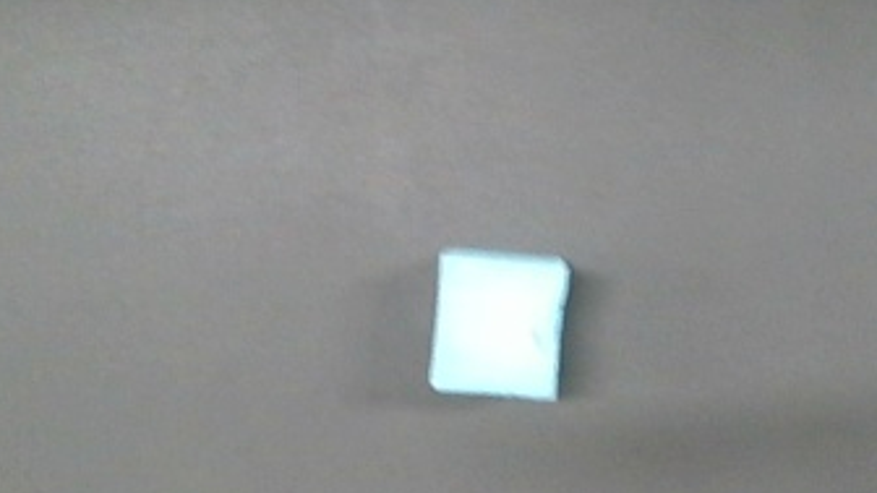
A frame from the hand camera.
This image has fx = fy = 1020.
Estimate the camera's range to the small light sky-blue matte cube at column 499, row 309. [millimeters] approx. 470 mm
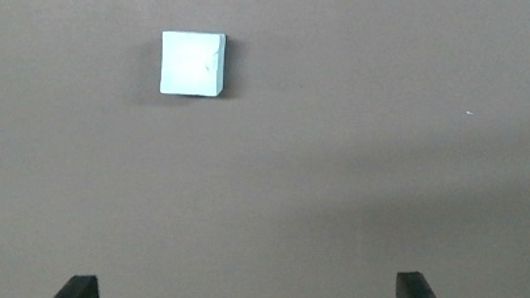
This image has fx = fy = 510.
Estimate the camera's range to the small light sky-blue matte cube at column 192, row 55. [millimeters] approx. 514 mm
